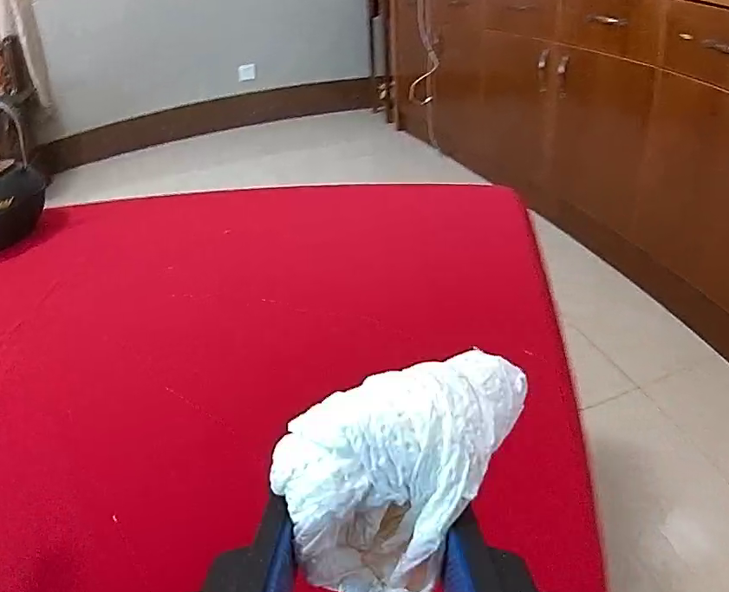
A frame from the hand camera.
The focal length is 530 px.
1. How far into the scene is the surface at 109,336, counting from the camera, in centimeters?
Approximately 36.4 centimeters.
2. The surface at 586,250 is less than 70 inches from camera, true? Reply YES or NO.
YES.
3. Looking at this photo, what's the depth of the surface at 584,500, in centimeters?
Approximately 22.2 centimeters.
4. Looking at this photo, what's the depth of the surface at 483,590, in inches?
Approximately 3.1 inches.
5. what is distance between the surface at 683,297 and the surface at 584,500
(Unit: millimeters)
Approximately 1064 millimeters.
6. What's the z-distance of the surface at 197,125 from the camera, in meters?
Approximately 2.625 meters.
